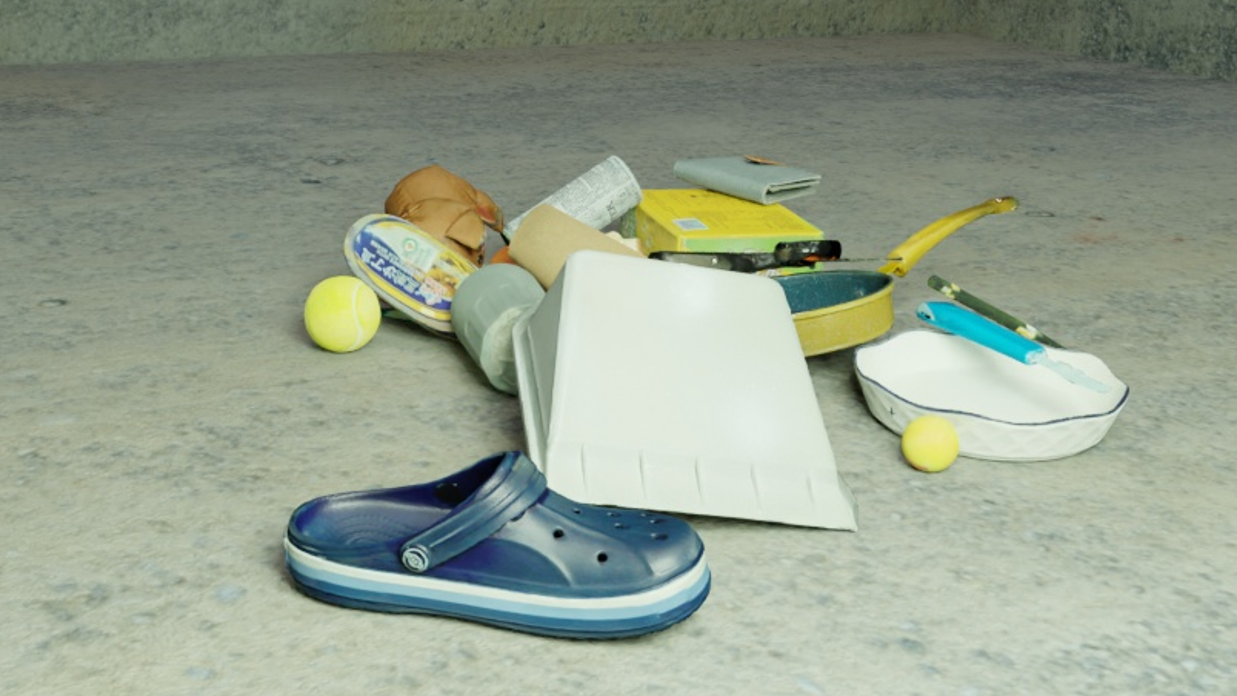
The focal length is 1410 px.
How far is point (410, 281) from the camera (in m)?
1.23
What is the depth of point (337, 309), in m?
1.19
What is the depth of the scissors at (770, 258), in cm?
109.9
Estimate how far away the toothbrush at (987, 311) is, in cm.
119.6
